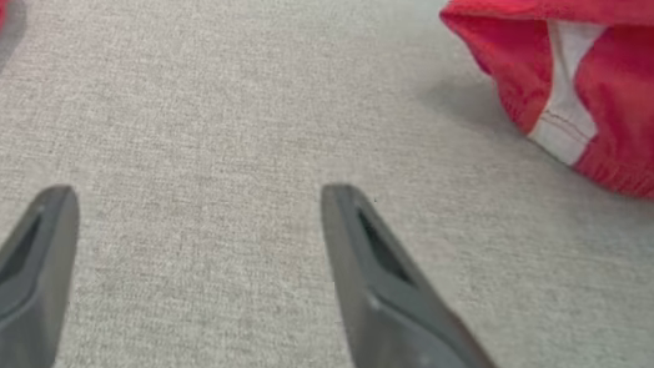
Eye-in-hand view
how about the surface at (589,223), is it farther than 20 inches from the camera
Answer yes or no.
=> No.
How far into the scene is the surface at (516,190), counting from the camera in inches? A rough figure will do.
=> 10
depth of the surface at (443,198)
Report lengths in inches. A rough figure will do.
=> 9
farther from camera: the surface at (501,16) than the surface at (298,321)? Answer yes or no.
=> Yes.
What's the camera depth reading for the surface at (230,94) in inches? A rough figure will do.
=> 10
